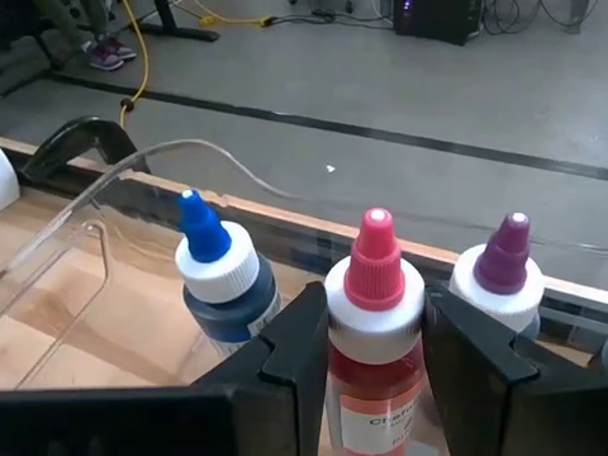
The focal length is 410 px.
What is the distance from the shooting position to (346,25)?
99.79 inches

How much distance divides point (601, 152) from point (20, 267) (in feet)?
5.692

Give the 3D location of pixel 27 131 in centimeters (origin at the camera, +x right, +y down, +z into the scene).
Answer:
(-135.3, -47.6, 213.8)

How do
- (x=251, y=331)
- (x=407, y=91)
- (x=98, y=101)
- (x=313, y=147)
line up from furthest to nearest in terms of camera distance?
(x=98, y=101), (x=407, y=91), (x=313, y=147), (x=251, y=331)

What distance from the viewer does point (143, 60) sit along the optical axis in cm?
256.0

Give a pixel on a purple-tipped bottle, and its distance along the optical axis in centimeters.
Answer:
(503, 269), 11.3 centimeters

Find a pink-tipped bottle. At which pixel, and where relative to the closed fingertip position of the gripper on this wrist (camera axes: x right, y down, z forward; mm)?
(374,298), offset (-4, -3, -12)

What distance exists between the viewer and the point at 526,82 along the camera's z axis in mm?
1813

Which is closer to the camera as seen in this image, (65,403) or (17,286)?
(65,403)

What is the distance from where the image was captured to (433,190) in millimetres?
1427

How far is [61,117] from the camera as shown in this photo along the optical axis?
2.195 meters

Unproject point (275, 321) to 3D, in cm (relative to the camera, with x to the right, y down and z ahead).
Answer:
(-0.5, 1.8, 8.1)

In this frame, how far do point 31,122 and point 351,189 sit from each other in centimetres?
173.6

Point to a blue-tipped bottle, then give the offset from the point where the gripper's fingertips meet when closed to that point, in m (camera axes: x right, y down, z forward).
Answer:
[215, 272], offset (-0.050, -0.004, 0.038)

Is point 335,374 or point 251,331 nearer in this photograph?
point 335,374

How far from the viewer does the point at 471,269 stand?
126 millimetres

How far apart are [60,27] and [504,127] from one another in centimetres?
251.6

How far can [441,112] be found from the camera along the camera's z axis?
174.2 cm

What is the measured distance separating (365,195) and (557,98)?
101.2 centimetres

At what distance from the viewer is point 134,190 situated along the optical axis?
0.327m

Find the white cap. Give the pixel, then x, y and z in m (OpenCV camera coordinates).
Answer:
(373,328), at (0.016, 0.024, 0.096)
